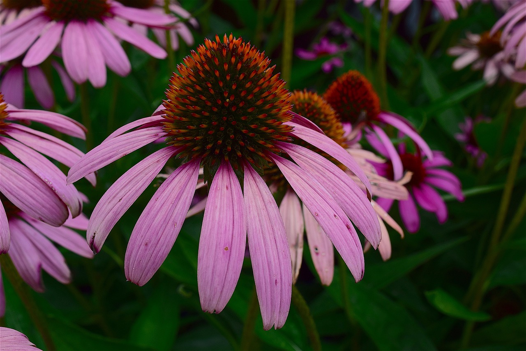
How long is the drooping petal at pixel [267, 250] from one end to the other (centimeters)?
4.3
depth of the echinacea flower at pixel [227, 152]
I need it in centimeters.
19.0
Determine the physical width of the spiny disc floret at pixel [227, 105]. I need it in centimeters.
3.8
